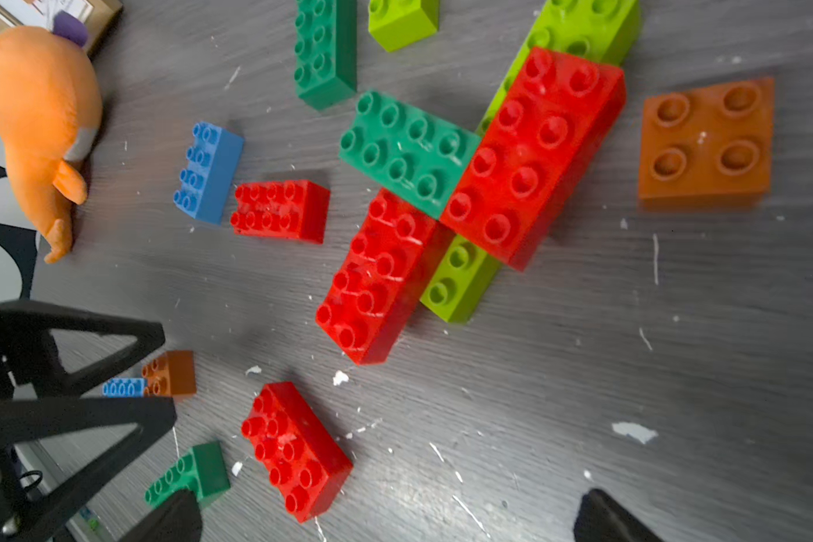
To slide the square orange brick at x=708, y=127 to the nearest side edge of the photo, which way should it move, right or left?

right

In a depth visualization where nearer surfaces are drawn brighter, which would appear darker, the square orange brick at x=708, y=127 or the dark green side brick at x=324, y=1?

the dark green side brick

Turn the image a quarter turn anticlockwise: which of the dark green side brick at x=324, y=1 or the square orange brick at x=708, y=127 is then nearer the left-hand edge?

the dark green side brick

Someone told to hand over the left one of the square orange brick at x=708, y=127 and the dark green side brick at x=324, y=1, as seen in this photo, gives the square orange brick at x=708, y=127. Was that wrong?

yes

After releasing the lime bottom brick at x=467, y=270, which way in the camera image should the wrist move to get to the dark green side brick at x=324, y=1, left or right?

left

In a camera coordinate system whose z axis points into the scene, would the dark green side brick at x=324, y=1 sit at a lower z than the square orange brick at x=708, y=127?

no

